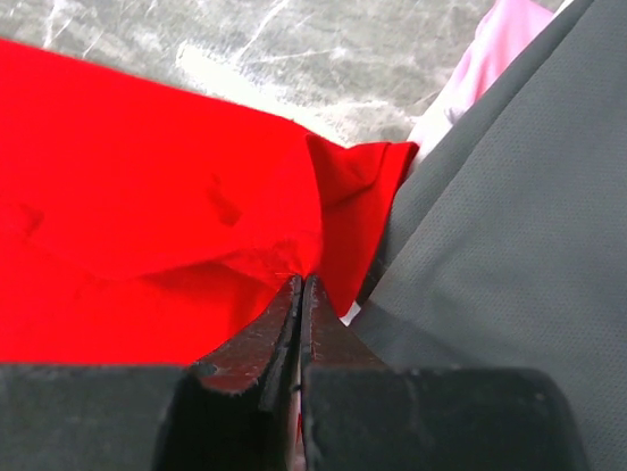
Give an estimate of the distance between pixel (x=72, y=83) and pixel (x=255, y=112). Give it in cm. 11.7 cm
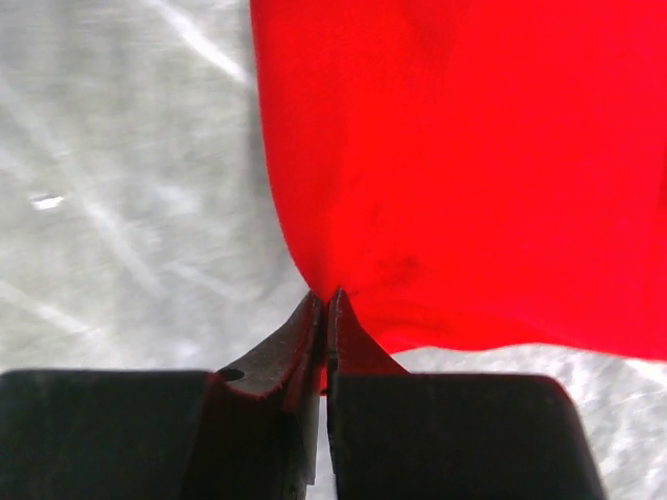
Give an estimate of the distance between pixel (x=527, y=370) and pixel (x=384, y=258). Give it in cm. 9.1 cm
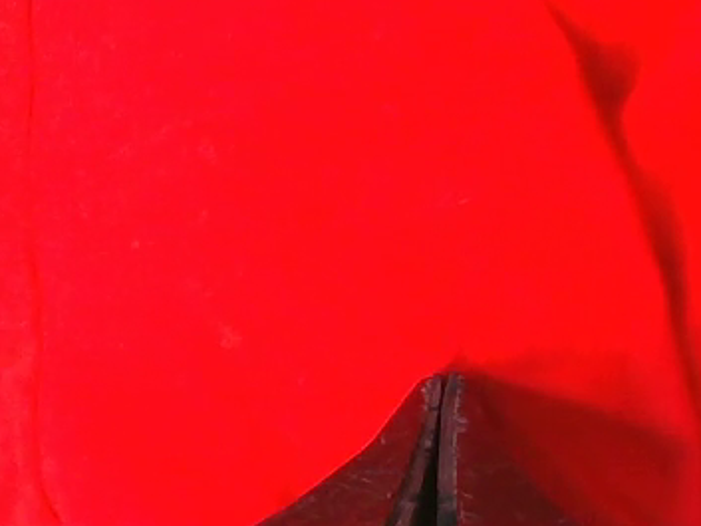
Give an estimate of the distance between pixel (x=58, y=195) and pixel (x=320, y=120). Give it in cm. 7.2 cm
